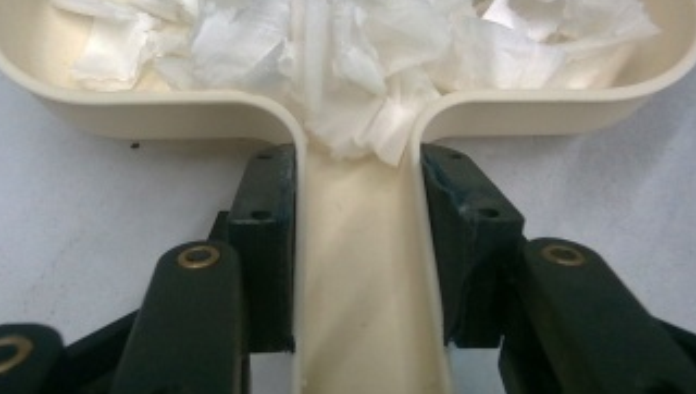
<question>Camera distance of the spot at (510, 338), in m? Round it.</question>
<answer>0.08 meters, roughly.</answer>
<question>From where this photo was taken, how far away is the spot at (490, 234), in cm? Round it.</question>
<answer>The depth is 7 centimeters.</answer>
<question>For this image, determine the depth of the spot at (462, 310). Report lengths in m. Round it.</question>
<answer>Approximately 0.08 meters.</answer>
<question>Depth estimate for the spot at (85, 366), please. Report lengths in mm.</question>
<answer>Roughly 61 millimeters from the viewpoint.</answer>
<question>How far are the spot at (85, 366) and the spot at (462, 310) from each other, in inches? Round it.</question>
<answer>I'd say 2 inches.</answer>
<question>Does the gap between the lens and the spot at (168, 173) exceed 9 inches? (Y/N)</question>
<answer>N</answer>
